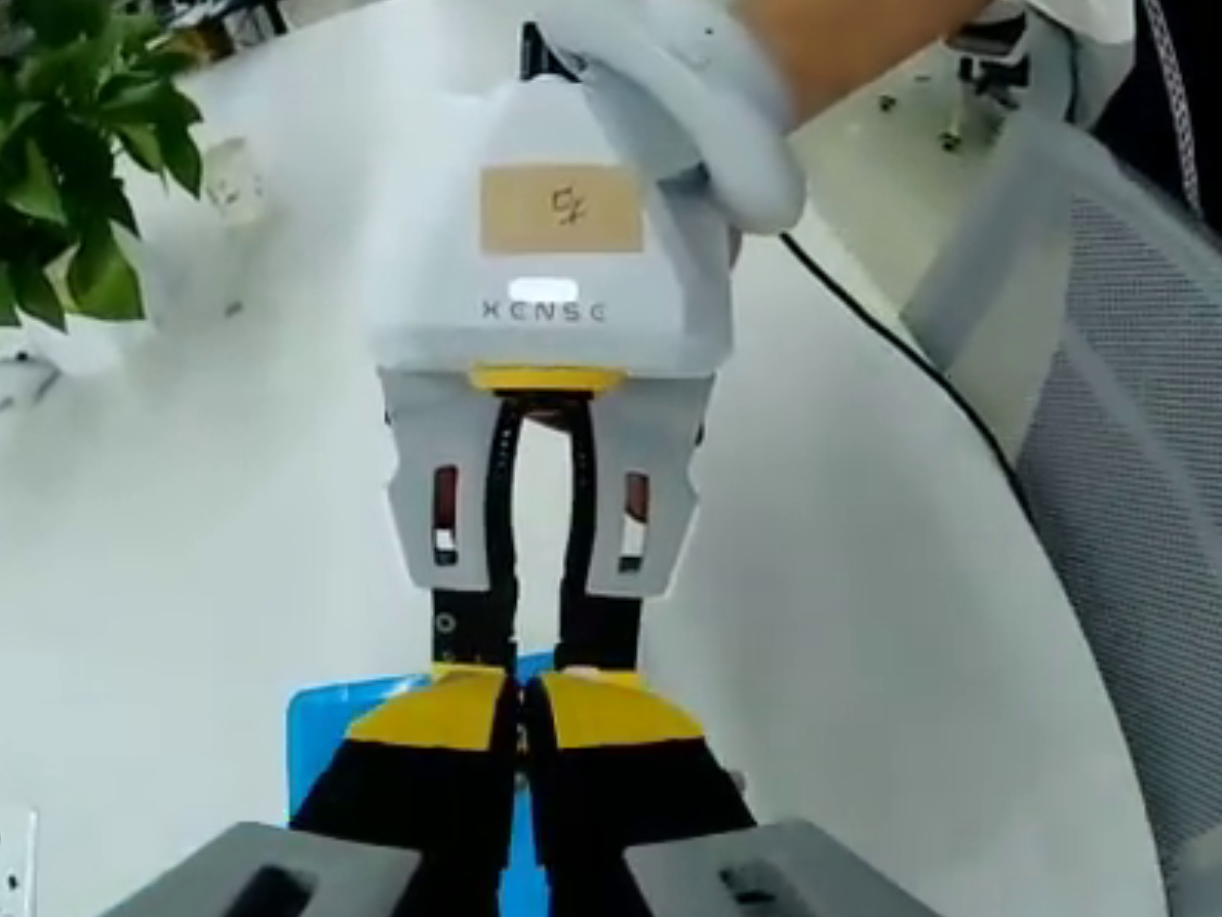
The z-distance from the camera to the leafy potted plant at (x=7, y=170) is 0.31m.
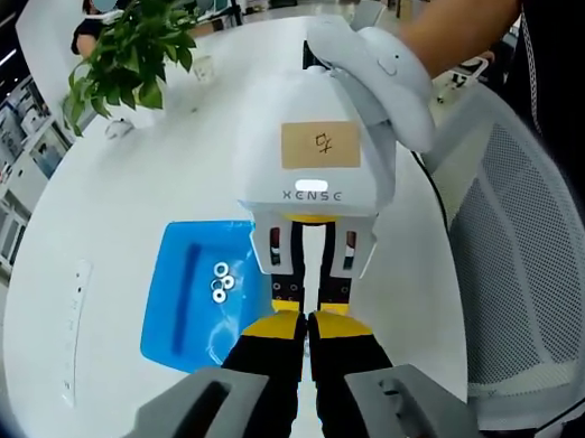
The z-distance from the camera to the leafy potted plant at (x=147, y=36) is 0.31m.
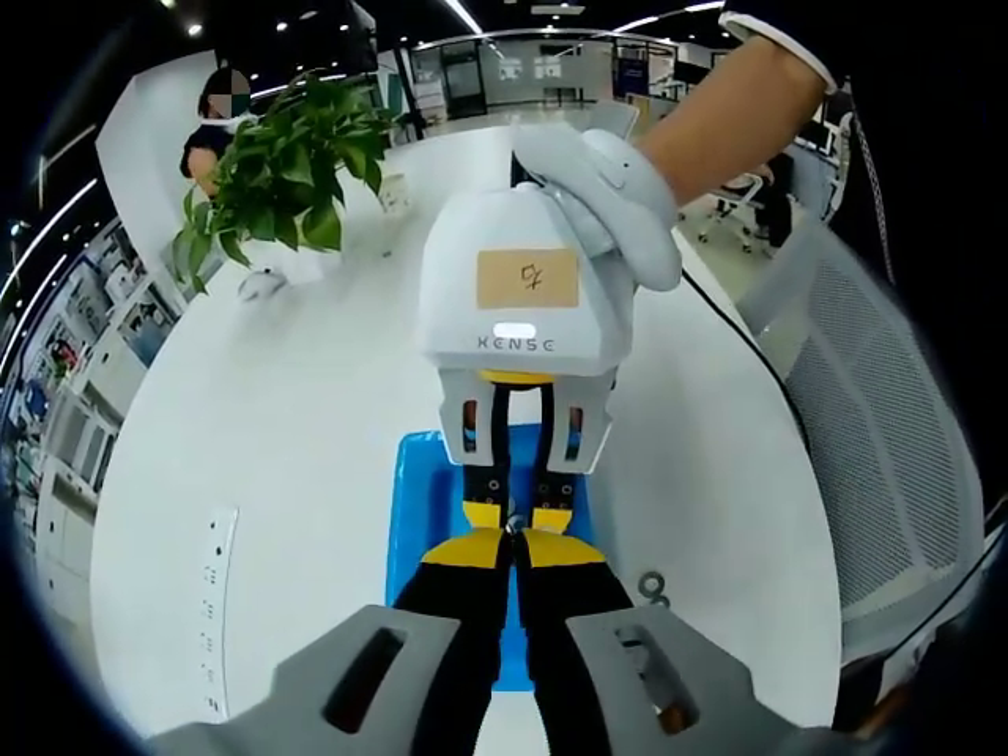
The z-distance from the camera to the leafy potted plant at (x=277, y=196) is 0.31m.
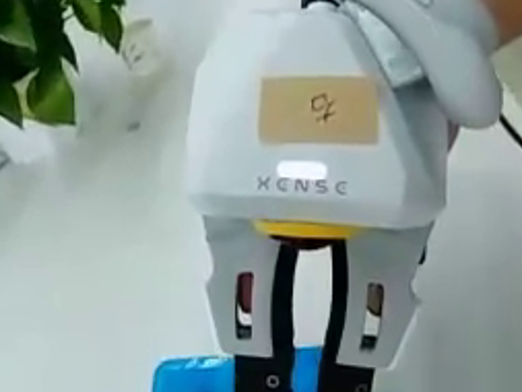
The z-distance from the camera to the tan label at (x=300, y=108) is 0.09m.
